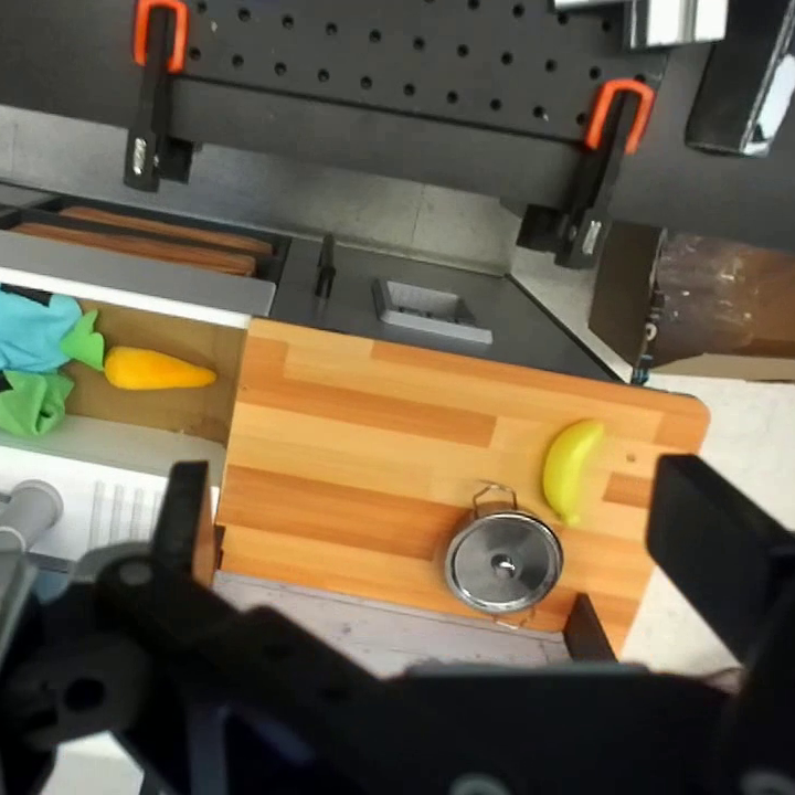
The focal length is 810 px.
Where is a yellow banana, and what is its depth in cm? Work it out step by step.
Location: (579, 440)
Edges: (555, 511), (582, 421)
Apparent size = √((582 − 555)² + (511 − 421)²) = 94 px
Actual size ≈ 8.1 cm
Distance from the camera = focal length × actual size / apparent size = 810 × 8.1 / 94 = 69.8 cm
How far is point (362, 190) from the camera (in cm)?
121.3
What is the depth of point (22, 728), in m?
0.107
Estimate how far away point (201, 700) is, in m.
0.092
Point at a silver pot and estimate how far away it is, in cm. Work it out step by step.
Location: (505, 548)
Edges: (458, 597), (537, 519)
Apparent size = √((537 − 458)² + (597 − 519)²) = 111 px
Actual size ≈ 10.1 cm
Distance from the camera = focal length × actual size / apparent size = 810 × 10.1 / 111 = 73.7 cm
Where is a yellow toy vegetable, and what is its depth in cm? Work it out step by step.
Location: (142, 368)
Edges: (104, 368), (205, 368)
Apparent size = 205 − 104 = 101 px
Actual size ≈ 9.5 cm
Distance from the camera = focal length × actual size / apparent size = 810 × 9.5 / 101 = 76.2 cm
